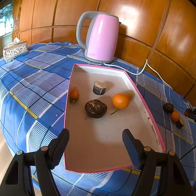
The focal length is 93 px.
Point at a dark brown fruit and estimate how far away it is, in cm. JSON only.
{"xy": [95, 108], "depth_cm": 17.8}
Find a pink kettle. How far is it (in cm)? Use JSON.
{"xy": [101, 39], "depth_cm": 31.1}
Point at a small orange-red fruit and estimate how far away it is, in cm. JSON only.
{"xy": [74, 95], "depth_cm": 19.8}
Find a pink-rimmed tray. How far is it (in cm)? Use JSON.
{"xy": [144, 104], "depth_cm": 21.4}
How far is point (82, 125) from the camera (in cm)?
17.4
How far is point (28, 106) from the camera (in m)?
0.175
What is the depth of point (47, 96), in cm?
20.4
